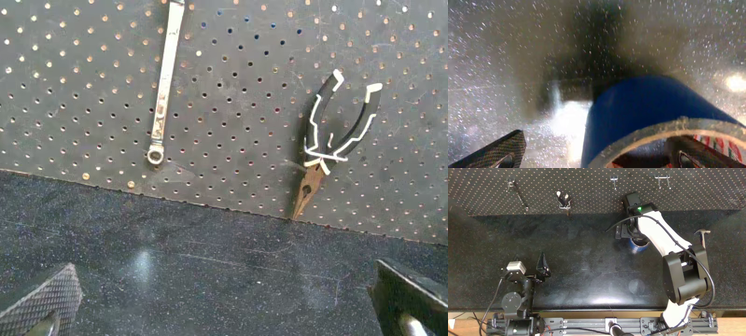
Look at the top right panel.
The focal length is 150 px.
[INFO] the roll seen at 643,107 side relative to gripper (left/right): right
